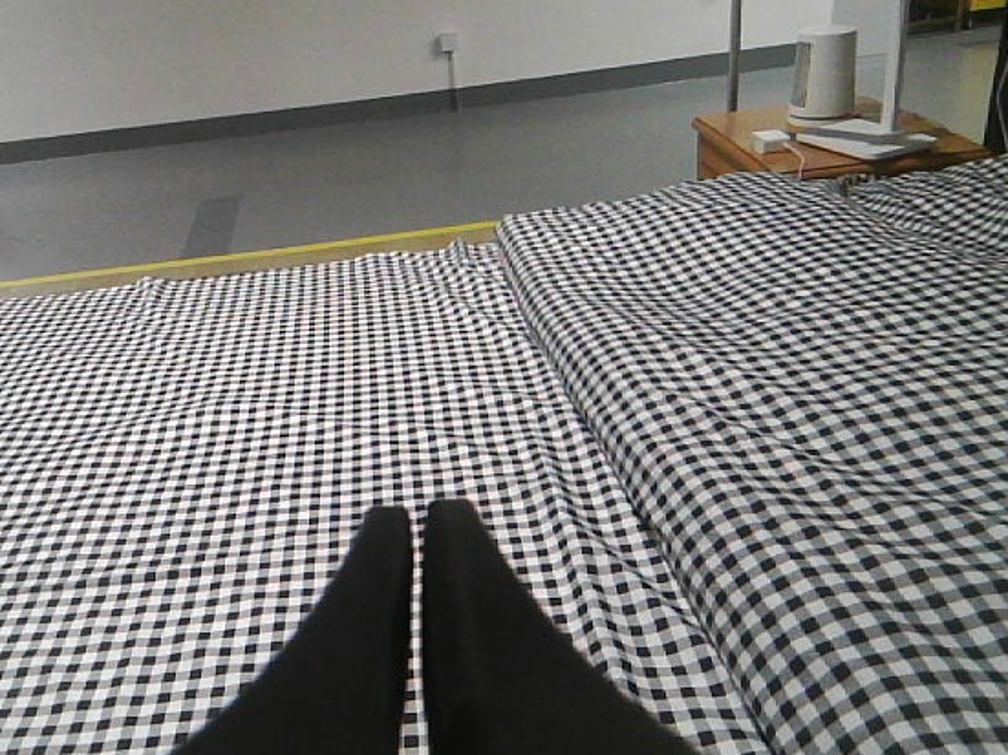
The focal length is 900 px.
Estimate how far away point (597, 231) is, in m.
1.296
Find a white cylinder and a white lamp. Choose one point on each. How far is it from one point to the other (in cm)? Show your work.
White cylinder: at (827, 50), depth ≈ 179.8 cm
White lamp: at (864, 139), depth ≈ 171.1 cm
Gap in the image plane ≈ 19.8 cm
Depth gap = 179.8 - 171.1 = 8.7 cm
Distance = √(gap in the image plane² + depth gap²) = √(19.8² + 8.7²) = 21.6 cm
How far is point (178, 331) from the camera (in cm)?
130.5
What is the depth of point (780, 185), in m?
1.322
